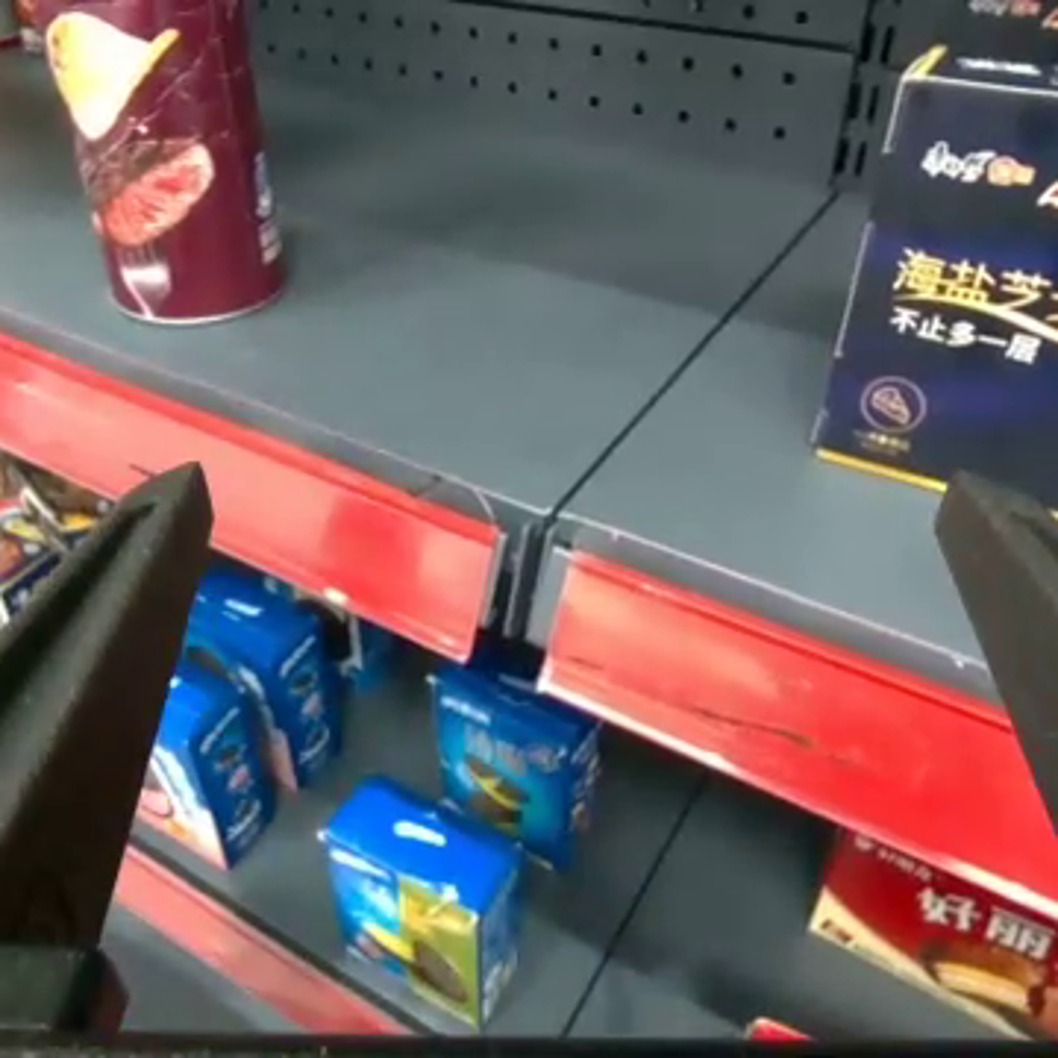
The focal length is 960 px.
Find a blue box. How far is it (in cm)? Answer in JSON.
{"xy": [421, 868], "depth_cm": 51.1}
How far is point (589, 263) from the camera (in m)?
0.402
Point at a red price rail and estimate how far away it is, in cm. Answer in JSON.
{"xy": [747, 621], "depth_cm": 25.3}
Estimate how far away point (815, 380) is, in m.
0.333
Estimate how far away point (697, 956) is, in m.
0.600
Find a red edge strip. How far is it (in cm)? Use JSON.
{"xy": [186, 915], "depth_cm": 65.3}
